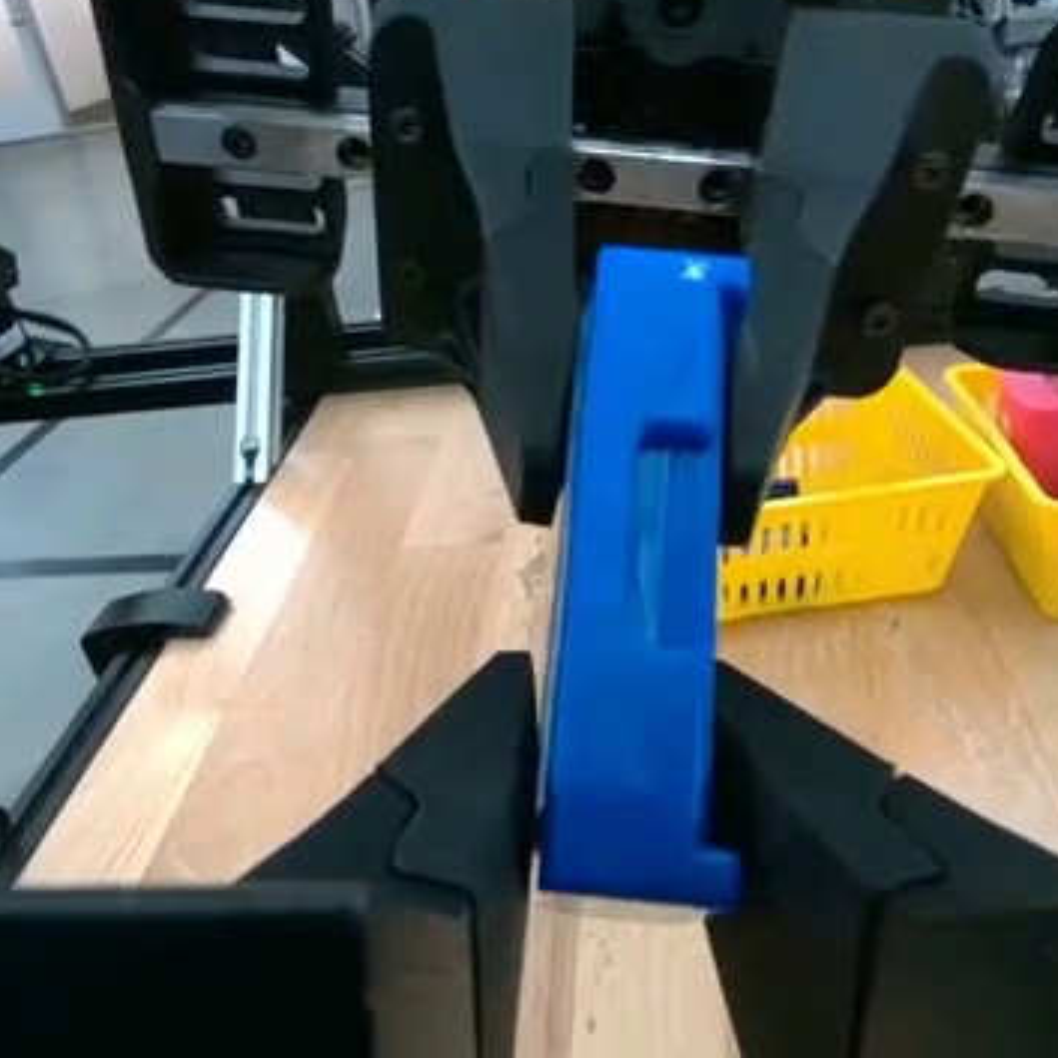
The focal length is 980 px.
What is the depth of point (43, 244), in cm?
389.6
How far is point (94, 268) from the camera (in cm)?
355.3
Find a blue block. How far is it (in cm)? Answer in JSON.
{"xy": [630, 681], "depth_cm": 8.4}
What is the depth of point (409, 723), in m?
0.345
